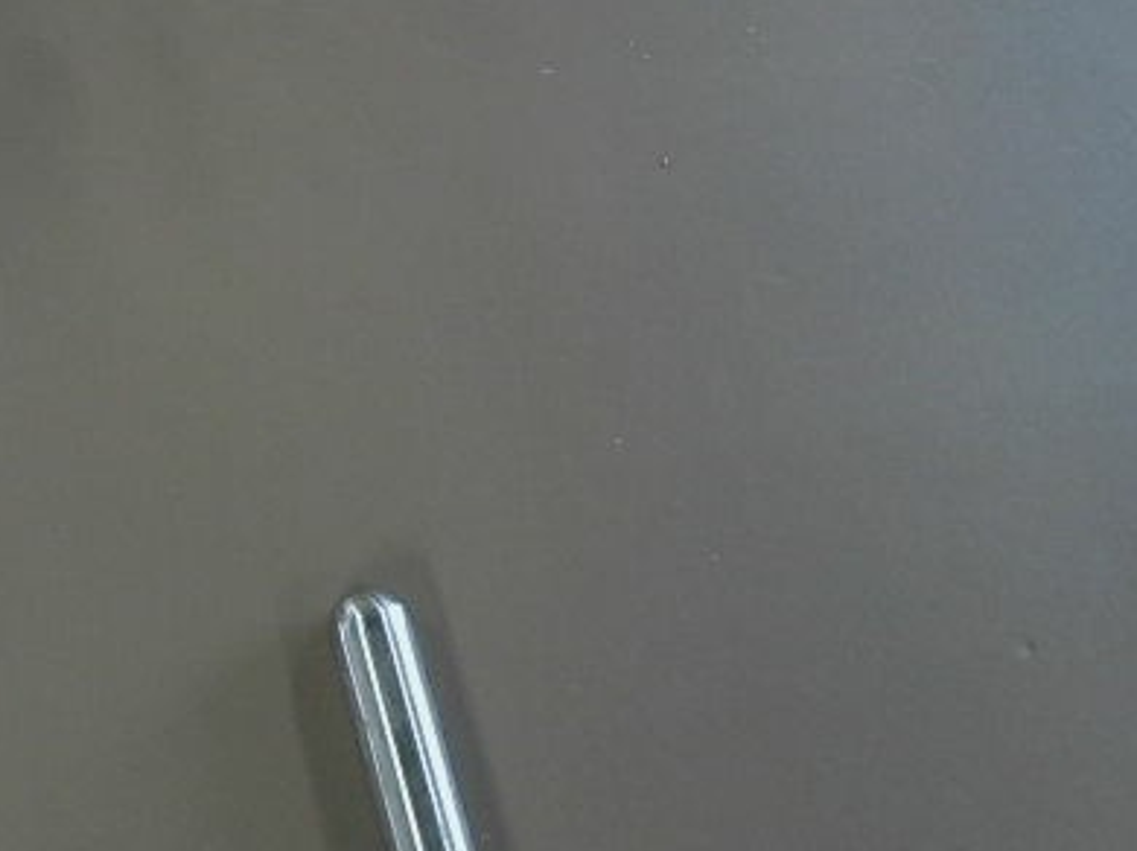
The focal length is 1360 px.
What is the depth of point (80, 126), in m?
0.425
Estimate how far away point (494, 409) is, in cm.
41.8
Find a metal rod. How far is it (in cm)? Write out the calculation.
Position in the image: (392, 703)
Opposite edges: (377, 794), (453, 773)
Span in the image = sqrt((453 - 377)^2 + (794 - 773)^2) = 79 px
Physical span ≈ 2.2 cm
Depth = focal length * physical span / span in the image = 1360 * 2.2 / 79 = 37.9 cm
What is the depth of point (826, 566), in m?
0.418
